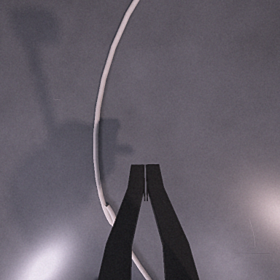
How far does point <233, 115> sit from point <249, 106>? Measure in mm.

Roughly 18 millimetres in a straight line.

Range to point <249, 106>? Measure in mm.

It's 185 millimetres away.

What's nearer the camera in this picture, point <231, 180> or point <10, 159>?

Pretty sure it's point <231, 180>.

